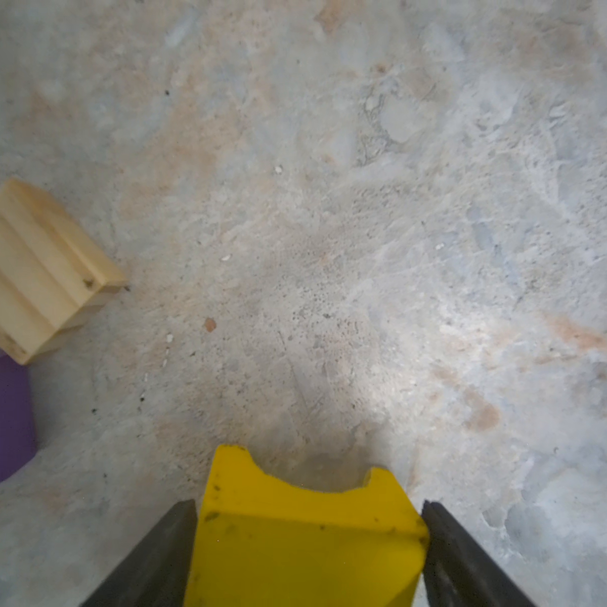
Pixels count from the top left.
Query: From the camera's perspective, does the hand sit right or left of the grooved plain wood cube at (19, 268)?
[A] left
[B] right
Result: [B]
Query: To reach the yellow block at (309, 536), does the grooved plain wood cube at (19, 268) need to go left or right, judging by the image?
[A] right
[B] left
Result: [A]
